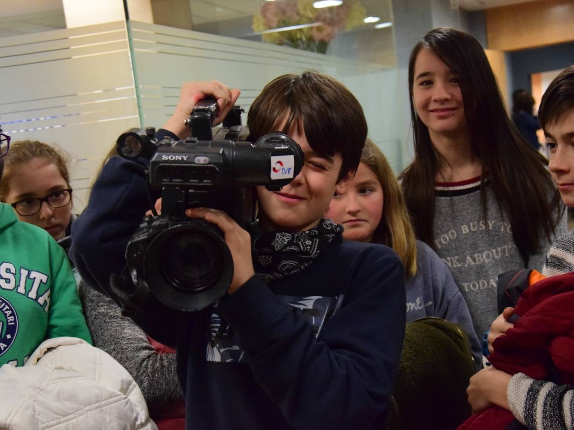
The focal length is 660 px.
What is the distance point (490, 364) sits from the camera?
4.04 ft

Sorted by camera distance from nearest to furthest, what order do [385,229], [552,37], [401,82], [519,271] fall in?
1. [519,271]
2. [385,229]
3. [401,82]
4. [552,37]

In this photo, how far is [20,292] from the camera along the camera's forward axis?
138 centimetres

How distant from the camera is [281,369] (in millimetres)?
902

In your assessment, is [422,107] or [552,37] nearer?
[422,107]

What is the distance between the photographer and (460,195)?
1.85 meters

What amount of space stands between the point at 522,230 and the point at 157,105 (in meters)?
1.34

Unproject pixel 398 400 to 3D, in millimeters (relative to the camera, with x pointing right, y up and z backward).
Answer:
(212, -353, -1257)

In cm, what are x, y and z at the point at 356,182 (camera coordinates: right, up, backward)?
(18, 9, -176)

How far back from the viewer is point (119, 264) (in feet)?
3.44

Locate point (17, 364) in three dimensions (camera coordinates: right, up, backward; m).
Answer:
(-0.54, -0.30, -1.34)

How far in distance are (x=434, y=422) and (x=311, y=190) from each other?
56cm

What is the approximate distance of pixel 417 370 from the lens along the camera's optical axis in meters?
1.28

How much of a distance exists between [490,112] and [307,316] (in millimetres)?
1084

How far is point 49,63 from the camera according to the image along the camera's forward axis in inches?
96.1

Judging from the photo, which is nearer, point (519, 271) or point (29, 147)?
point (519, 271)

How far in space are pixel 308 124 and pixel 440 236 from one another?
90 centimetres

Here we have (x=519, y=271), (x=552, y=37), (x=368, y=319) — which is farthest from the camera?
(x=552, y=37)

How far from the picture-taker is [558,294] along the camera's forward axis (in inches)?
40.3

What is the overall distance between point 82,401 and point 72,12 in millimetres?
1729

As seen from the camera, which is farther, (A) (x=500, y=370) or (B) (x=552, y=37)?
(B) (x=552, y=37)

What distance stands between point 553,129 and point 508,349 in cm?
45

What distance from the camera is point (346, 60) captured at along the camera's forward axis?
3056 millimetres
